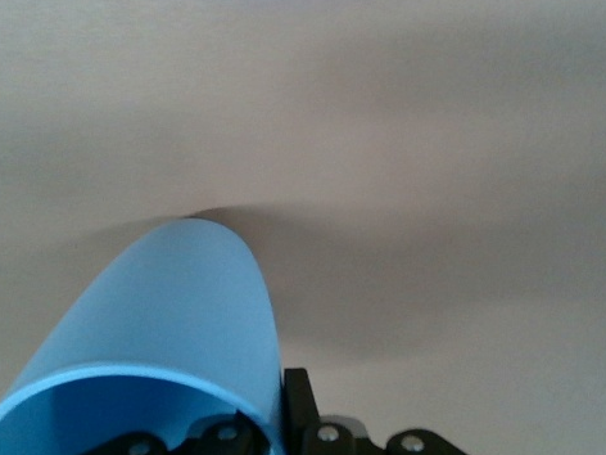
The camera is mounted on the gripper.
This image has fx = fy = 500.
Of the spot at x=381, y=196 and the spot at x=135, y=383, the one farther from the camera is the spot at x=381, y=196.
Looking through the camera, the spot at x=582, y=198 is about 21.4 cm away.
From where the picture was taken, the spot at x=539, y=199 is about 21.5 cm away.
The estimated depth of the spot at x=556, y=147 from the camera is 20.5 cm.
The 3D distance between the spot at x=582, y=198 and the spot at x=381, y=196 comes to 8.9 cm.
